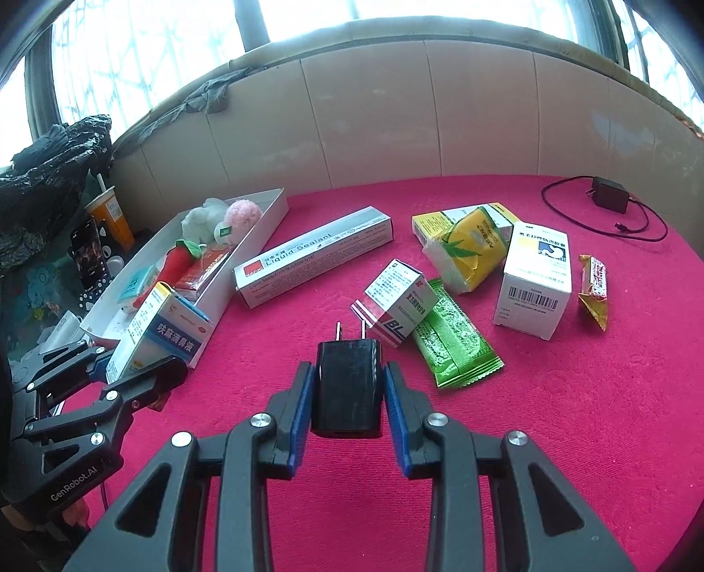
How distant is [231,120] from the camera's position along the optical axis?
0.377 m

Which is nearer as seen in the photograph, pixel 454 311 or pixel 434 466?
pixel 434 466

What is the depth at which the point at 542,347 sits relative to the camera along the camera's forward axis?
16.2 centimetres

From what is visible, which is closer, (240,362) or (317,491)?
(317,491)

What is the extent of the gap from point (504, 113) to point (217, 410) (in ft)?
1.845

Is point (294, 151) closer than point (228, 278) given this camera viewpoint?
No

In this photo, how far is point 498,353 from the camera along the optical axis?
171 millimetres

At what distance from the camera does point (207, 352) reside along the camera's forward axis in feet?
0.754

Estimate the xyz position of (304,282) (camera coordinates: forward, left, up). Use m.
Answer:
(0.276, 0.045, 0.017)

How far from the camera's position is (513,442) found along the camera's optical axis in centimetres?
6.2

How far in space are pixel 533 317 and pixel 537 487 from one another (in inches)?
5.66

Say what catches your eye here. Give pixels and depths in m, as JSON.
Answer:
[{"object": "tabletop", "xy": [550, 418], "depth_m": 0.124}]

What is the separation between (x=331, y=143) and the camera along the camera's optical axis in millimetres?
406

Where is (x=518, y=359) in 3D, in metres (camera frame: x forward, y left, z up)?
(0.163, -0.121, -0.043)

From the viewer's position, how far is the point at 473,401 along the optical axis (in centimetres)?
15.1

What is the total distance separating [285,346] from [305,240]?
0.390 feet

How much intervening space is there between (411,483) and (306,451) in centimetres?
6.7

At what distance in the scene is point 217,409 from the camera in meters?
0.184
